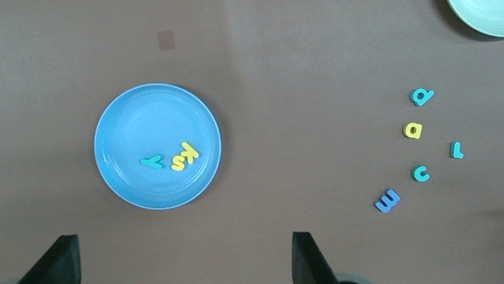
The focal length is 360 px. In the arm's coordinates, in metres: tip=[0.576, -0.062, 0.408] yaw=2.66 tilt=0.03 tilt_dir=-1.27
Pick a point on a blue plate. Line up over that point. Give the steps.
Blue plate: at (144, 128)
Going straight down, the gripper lands at: (209, 126)
Gap right in the image ≈ -0.104 m
Gap up in the image ≈ -0.002 m
Image right, in the arm's axes = (cos(yaw), sin(yaw)) = (cos(2.66), sin(2.66)) = (-0.886, 0.463)
Image up, in the arm's axes = (-sin(yaw), cos(yaw)) = (-0.463, -0.886)
Move = gap right × image right + gap up × image up = -0.104 × (-0.886, 0.463) + (-0.002) × (-0.463, -0.886) = (0.093, -0.046) m
New position = tip + move = (0.576, -0.062) + (0.093, -0.046) = (0.669, -0.108) m
Distance to move = √(0.093² + (-0.046)²) = 0.104 m
Lined up to begin with (within 0.02 m)? 0.104 ≥ 0.02, so no
